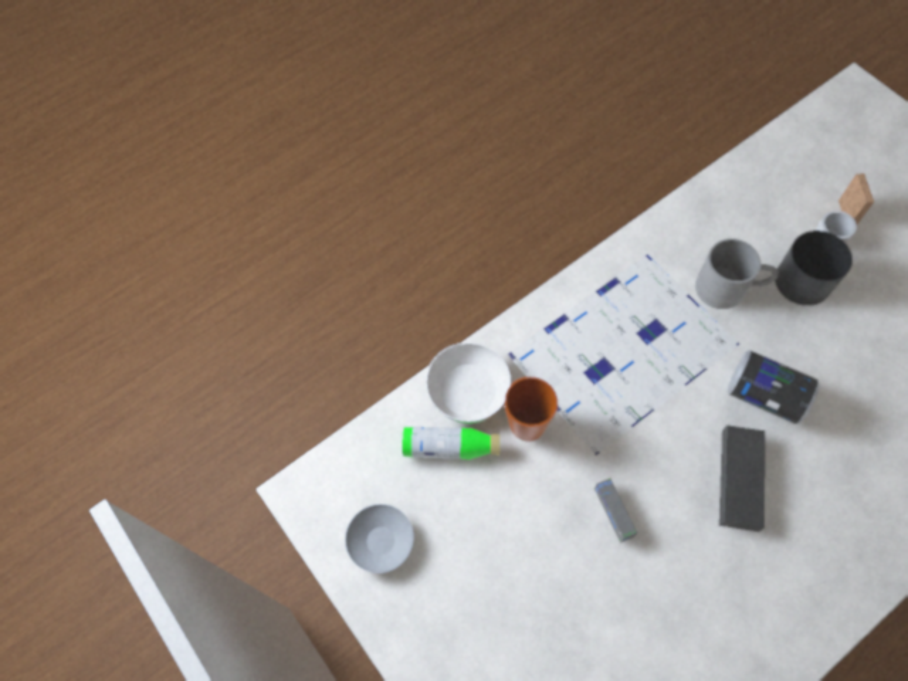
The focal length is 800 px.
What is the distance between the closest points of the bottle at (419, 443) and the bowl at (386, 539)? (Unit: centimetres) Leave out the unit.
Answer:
7
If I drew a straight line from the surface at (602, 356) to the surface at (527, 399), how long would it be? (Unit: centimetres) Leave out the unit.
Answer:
15
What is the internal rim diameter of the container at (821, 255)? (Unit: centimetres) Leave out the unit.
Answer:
9
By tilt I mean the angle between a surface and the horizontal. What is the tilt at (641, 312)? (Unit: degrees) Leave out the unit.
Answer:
0
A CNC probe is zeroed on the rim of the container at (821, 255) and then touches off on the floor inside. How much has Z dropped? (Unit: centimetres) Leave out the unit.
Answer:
8
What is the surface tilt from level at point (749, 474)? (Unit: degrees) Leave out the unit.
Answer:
0
